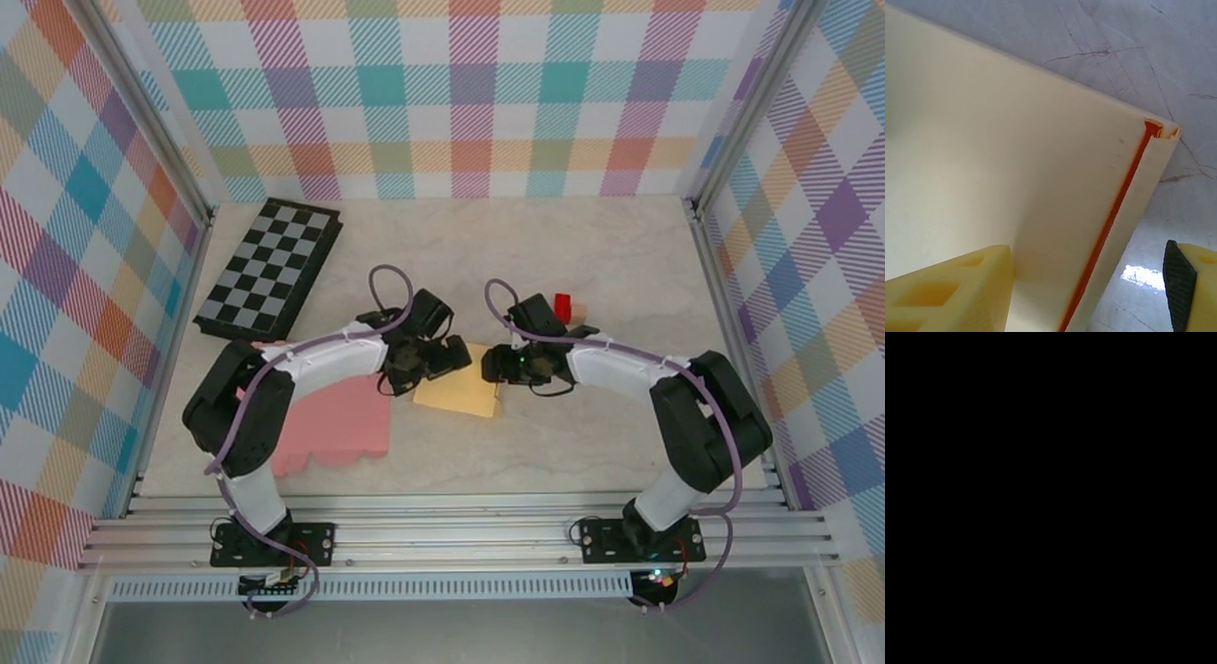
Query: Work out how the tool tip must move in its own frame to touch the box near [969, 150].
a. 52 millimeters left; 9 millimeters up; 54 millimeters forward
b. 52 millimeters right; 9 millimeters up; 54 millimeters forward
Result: a
